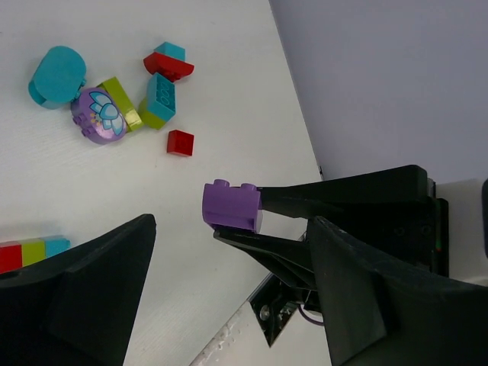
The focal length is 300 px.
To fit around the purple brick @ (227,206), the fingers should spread 33 mm.
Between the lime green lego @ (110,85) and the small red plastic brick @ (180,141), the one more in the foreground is the lime green lego.
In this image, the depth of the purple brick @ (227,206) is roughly 172 mm.
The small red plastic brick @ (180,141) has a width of 36 mm.
